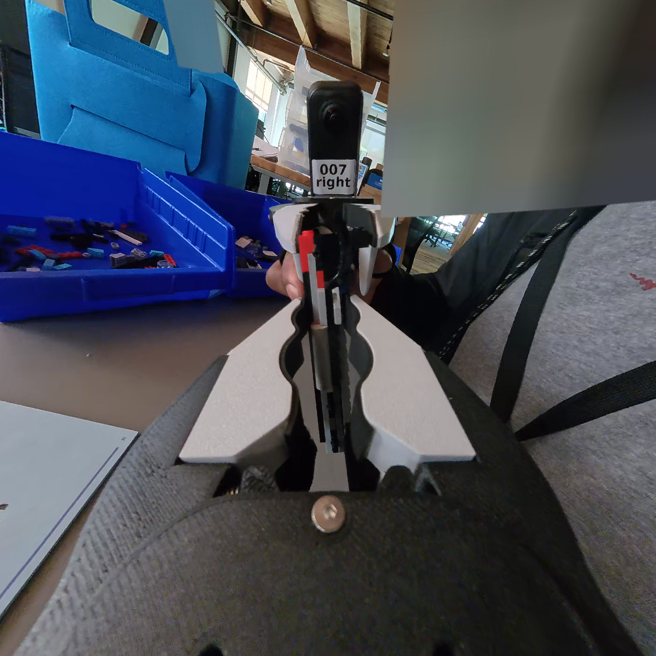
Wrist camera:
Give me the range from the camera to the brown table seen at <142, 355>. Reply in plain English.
From the viewpoint of this photo, the brown table seen at <142, 355> is 26.1 centimeters away.
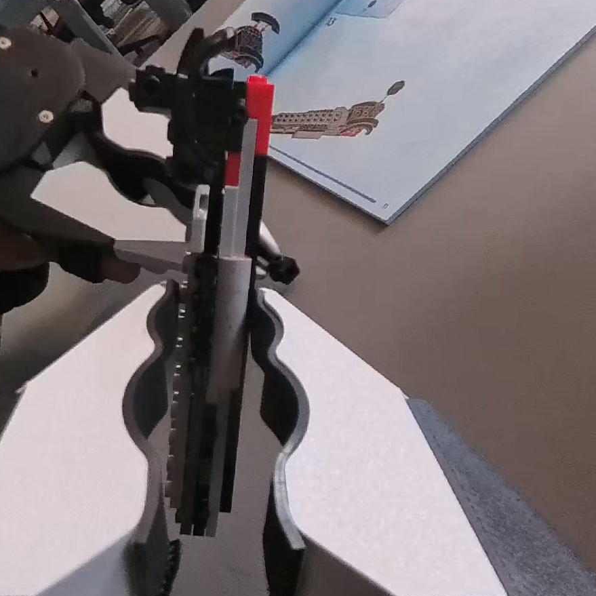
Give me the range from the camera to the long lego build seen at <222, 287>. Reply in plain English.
From the viewpoint of this photo, the long lego build seen at <222, 287> is 12.9 centimeters away.
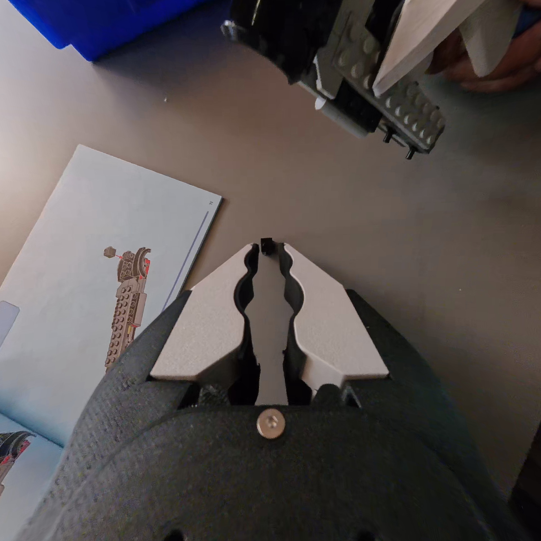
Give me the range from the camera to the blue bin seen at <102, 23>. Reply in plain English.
From the viewpoint of this photo, the blue bin seen at <102, 23> is 16.4 centimeters away.
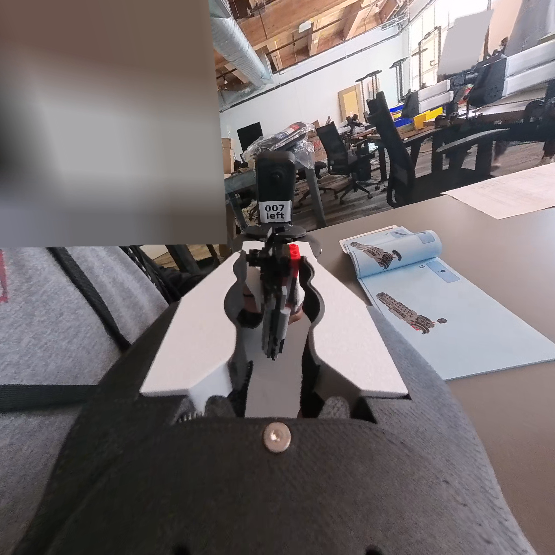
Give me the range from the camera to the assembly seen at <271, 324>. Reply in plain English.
From the viewpoint of this photo, the assembly seen at <271, 324> is 17.8 centimeters away.
